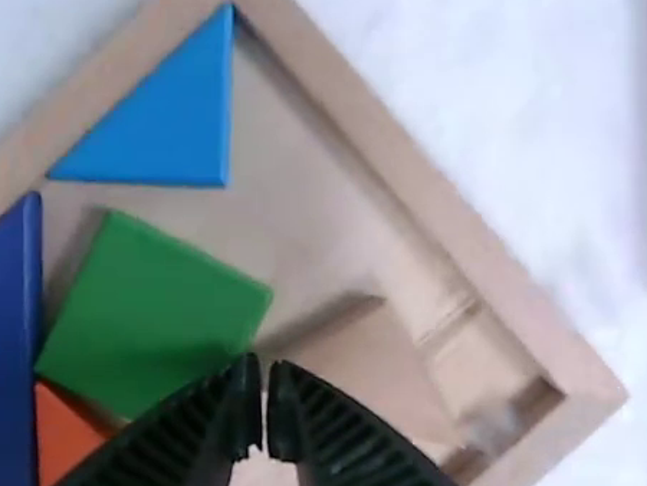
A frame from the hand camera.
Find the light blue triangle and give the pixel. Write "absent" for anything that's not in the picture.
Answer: (167,117)
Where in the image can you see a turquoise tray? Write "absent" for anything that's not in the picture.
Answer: absent
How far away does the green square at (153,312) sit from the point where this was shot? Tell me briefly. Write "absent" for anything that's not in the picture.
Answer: Close to 127 millimeters.
